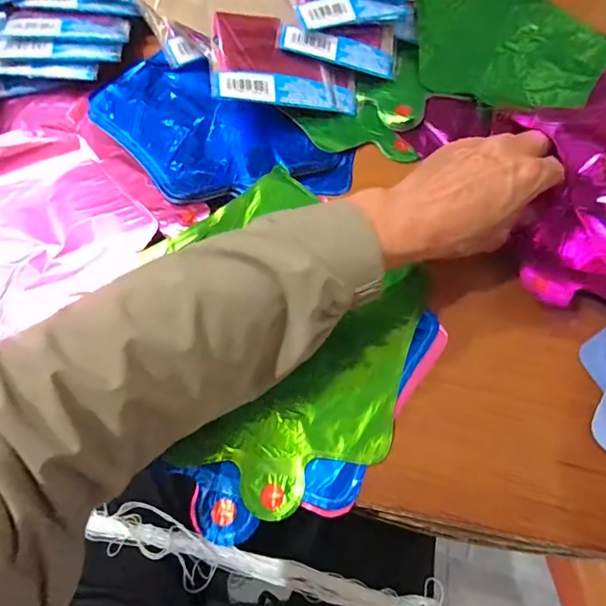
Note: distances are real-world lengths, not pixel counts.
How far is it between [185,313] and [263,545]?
17.23 inches

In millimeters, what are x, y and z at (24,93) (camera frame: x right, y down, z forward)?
(-281, -211, 459)

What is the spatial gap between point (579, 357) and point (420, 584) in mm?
336

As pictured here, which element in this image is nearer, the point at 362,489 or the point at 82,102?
the point at 362,489

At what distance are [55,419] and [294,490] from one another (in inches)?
6.52

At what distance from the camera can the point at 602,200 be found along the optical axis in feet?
1.115

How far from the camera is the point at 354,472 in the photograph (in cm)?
31.3

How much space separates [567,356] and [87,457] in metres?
0.337

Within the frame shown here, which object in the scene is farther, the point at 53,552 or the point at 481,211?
the point at 481,211

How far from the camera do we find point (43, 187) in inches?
15.82

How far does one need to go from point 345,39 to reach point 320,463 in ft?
1.298

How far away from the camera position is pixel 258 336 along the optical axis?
0.261m

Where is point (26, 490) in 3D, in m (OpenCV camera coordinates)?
(-0.114, 0.077, 0.186)

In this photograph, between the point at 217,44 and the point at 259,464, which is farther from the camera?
the point at 217,44

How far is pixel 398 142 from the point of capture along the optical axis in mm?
446

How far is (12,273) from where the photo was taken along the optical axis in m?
0.371

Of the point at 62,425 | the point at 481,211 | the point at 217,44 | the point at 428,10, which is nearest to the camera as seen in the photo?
the point at 62,425

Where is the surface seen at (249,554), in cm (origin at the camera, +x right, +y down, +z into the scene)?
(-6.6, 30.9, 56.3)

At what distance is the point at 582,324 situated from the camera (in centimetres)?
36.9

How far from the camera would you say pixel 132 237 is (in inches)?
14.79

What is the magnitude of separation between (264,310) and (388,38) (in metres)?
0.367

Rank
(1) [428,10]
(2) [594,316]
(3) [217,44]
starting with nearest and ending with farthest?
(2) [594,316], (3) [217,44], (1) [428,10]

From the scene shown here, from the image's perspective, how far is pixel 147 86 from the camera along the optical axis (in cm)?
45.8
